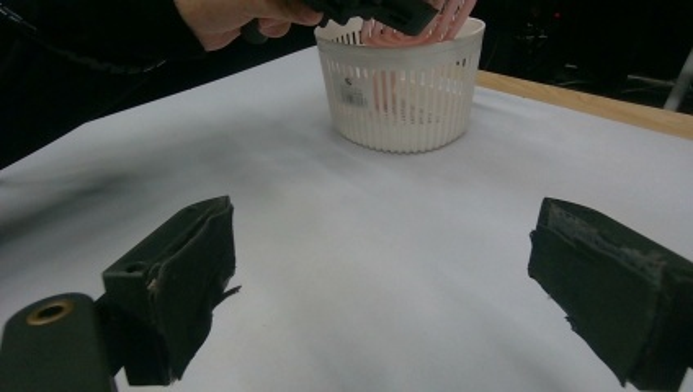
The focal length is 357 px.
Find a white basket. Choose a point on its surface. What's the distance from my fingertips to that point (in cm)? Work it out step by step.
Where the fingertips would meet: pixel (374, 216), depth: about 11.2 cm
White basket: pixel (401, 90), depth: about 29.5 cm
Ahead = object depth - fingertip depth = 29.5 - 11.2 = 18.3 cm
Right of the fingertips: about 3.7 cm
Down from the fingertips: about -9.4 cm
Total distance = sqrt(ahead^2 + right^2 + down^2) = sqrt(18.3^2 + 3.7^2 + (-9.4)^2) = 20.9 cm
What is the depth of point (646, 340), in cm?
6.0
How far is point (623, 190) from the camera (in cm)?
26.9
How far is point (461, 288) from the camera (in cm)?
21.6
